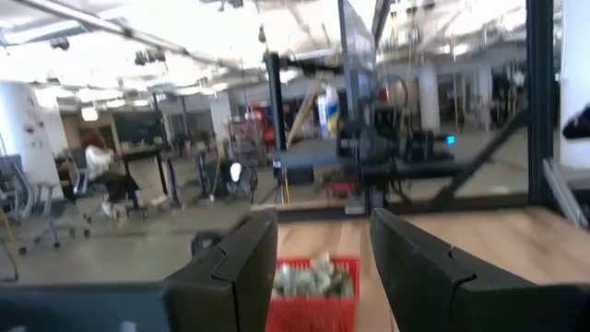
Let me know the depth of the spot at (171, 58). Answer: Approx. 371 centimeters.
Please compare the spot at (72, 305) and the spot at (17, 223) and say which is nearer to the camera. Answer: The spot at (72, 305).
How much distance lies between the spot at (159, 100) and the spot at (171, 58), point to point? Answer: Approx. 55 centimeters.
